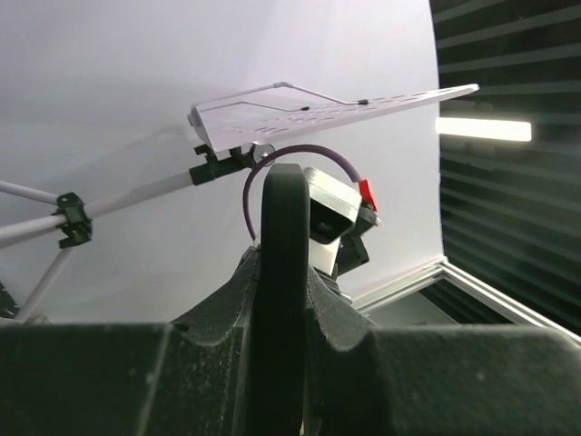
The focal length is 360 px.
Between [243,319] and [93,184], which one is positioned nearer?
[243,319]

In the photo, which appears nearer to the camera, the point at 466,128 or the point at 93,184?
the point at 93,184

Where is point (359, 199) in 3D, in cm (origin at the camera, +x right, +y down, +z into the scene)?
(4.7, -1.3, 22.3)

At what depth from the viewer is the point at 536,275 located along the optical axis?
236.6 cm

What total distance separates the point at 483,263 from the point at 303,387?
315.0cm

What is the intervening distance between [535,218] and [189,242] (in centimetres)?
231.9

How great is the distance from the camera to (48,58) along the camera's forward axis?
58.1 centimetres

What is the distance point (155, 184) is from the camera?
1.478ft

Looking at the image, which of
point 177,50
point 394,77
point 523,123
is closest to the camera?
point 177,50

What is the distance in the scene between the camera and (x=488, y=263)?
2743mm

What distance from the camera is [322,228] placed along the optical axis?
0.235 metres

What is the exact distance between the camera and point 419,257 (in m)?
0.945

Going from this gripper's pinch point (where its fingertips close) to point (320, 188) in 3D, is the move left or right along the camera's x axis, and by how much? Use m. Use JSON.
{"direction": "right", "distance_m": 0.024}

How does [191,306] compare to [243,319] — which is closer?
[243,319]

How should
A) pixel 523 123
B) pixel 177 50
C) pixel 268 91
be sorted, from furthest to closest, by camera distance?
pixel 523 123 > pixel 268 91 > pixel 177 50

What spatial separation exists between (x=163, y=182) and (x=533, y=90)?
88.11 inches

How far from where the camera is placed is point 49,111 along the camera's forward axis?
1.989 feet

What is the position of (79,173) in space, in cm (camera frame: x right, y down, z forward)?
(-37.8, -8.8, 65.2)

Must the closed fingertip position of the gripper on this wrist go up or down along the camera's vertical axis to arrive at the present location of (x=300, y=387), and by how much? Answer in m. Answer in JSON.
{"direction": "down", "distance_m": 0.023}

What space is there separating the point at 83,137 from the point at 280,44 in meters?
0.399

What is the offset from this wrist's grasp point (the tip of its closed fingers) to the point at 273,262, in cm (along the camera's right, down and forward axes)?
(-0.1, -0.7, -5.5)

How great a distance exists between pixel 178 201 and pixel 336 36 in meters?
0.448

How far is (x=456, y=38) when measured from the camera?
2.296m

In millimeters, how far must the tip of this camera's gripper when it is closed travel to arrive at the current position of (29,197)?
437

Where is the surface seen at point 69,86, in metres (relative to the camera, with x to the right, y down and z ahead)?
(-0.367, -0.229, 0.601)

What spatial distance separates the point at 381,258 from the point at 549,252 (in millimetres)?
1940

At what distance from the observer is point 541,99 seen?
1928mm
